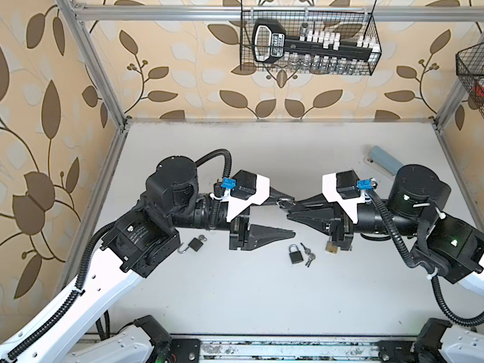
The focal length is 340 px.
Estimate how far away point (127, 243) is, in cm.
46.0
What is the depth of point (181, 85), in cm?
114.8
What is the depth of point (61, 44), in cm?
93.2
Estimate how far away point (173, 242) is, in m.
0.482
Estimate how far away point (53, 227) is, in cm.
88.8
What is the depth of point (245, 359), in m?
0.763
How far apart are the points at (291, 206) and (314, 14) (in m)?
0.615
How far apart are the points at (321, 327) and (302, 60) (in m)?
0.670
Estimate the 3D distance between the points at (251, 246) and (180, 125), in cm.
80.2
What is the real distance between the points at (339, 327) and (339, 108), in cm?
72.5
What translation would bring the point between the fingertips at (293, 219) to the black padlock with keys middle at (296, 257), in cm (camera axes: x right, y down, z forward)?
4.2, 17.1, 35.7
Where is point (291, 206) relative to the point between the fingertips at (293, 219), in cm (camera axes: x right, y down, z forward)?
-0.4, -2.2, -0.8
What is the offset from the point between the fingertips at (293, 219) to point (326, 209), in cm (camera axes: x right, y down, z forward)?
4.8, -1.9, -2.0
